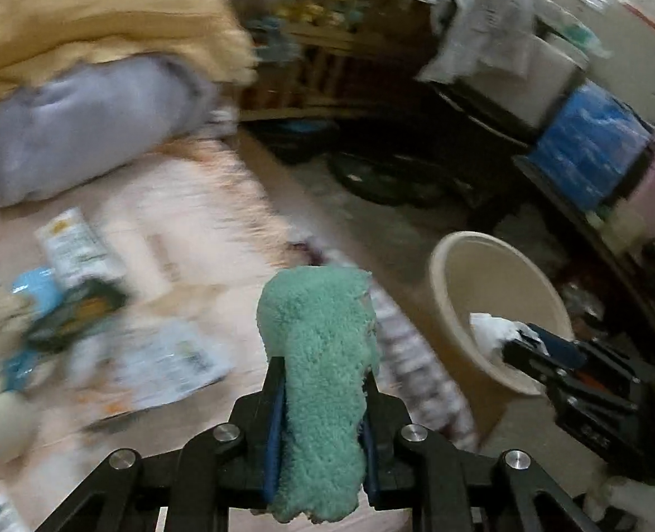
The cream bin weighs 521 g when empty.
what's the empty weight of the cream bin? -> 521 g
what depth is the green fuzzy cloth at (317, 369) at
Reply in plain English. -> In camera coordinates, the green fuzzy cloth at (317, 369) has a depth of 114 mm.
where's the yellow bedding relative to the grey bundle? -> The yellow bedding is on top of the grey bundle.
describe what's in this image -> A black gripper holds a fuzzy green cloth beside a bed strewn with packets and other clutter, while a second black gripper holds something white at a cream bin in a messy room.
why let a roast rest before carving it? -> Resting helps the meat hold on to its juices when it's cut.
